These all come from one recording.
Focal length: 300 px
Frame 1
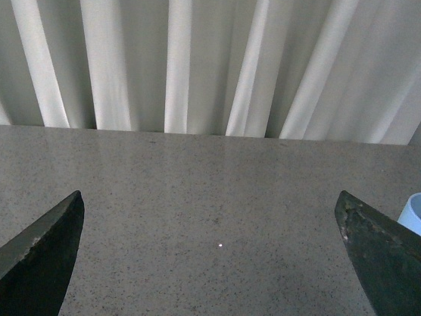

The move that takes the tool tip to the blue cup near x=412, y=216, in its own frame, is twenty-five centimetres to the right, seventeen centimetres down and seventeen centimetres forward.
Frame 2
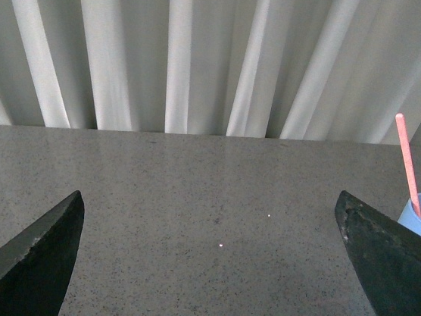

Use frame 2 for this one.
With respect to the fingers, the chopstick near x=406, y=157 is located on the right.
